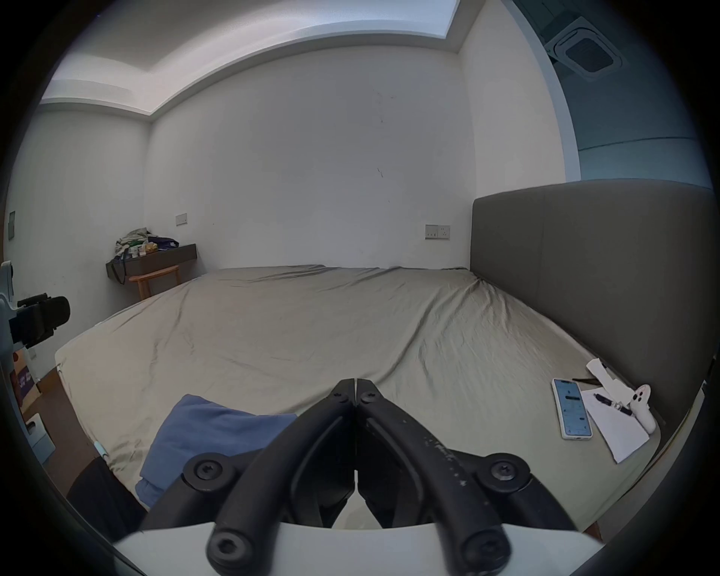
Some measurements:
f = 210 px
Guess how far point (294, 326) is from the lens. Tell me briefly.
The depth is 634 millimeters.
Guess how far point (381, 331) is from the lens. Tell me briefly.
The depth is 607 millimeters.
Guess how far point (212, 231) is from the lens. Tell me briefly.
The depth is 1479 millimeters.
